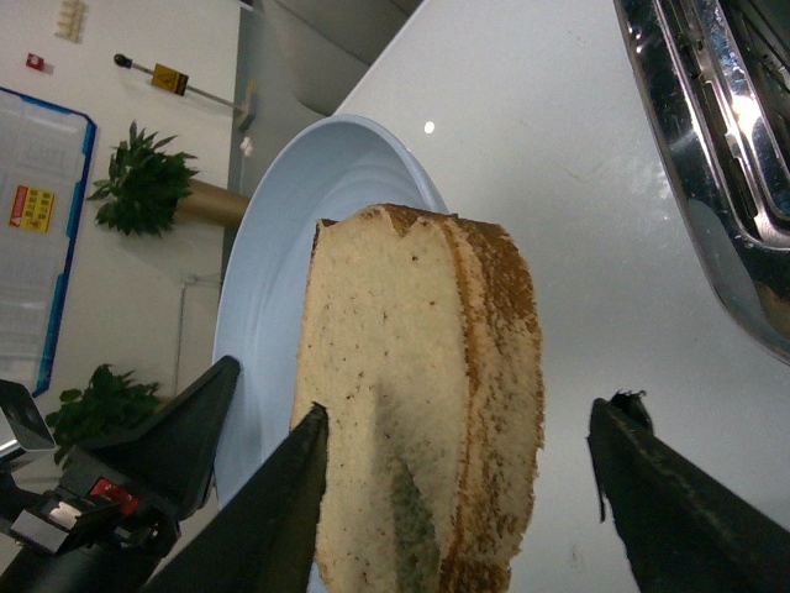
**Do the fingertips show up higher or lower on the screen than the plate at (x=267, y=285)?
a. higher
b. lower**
b

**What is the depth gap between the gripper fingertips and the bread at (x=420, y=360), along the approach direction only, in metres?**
0.006 metres.

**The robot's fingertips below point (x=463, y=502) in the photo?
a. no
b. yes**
a

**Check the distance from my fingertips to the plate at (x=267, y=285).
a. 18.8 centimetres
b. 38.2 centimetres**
a

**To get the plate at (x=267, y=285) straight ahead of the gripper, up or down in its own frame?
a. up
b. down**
b

